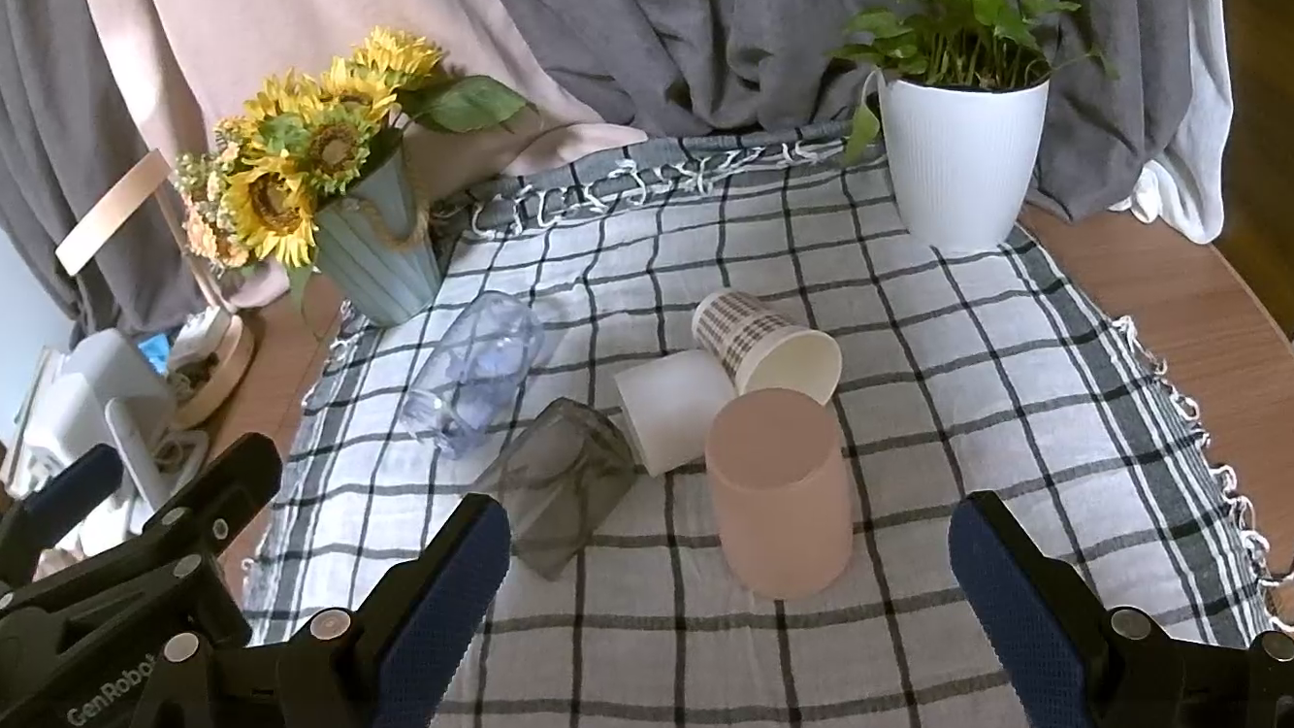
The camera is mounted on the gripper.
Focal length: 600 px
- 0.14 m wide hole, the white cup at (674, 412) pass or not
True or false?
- true
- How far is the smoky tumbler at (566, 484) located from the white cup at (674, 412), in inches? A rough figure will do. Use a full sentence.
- The segment joining the smoky tumbler at (566, 484) and the white cup at (674, 412) has a length of 4 in.
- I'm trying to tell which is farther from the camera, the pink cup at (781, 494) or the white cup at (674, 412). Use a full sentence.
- Out of the pink cup at (781, 494) and the white cup at (674, 412), the one further from the camera is the white cup.
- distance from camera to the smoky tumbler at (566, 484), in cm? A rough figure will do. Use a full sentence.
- From the viewpoint of this photo, the smoky tumbler at (566, 484) is 37 cm away.
